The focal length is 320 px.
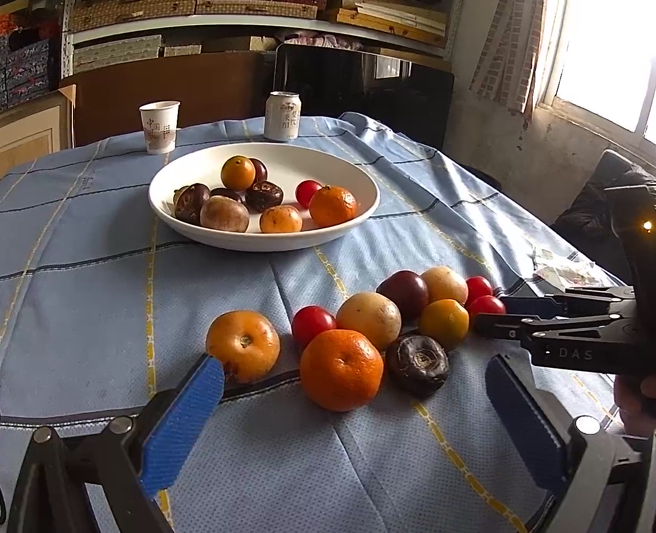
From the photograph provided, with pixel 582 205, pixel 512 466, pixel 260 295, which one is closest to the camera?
pixel 512 466

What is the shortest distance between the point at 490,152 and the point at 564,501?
5.864ft

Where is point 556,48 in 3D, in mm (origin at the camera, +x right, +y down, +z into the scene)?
(1113, -1113, 1030)

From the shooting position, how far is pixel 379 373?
0.558 ft

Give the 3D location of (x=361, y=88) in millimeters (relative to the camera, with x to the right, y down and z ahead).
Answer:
(138, -809, 1307)

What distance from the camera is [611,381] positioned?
19.7 cm

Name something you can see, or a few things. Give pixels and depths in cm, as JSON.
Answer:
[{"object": "drink can", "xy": [282, 115], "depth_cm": 53.7}, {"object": "orange mandarin", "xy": [341, 369], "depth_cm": 16.1}, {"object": "pale orange fruit", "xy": [243, 345], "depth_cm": 17.6}, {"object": "paper cup", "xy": [159, 127], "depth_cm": 45.2}, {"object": "white bowl", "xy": [353, 174], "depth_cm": 40.3}]

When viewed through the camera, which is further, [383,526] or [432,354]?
[432,354]

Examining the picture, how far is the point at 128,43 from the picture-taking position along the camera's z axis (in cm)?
88.5

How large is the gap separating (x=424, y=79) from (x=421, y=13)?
0.395m

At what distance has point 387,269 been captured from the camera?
0.986 ft

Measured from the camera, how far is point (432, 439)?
0.532ft

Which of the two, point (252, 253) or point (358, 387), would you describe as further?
point (252, 253)

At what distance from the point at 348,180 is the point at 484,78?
1.469 meters

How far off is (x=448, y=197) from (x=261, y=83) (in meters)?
1.121

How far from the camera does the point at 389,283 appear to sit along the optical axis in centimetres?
23.8

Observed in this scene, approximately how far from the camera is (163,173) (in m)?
0.333

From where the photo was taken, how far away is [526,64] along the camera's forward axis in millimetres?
1035
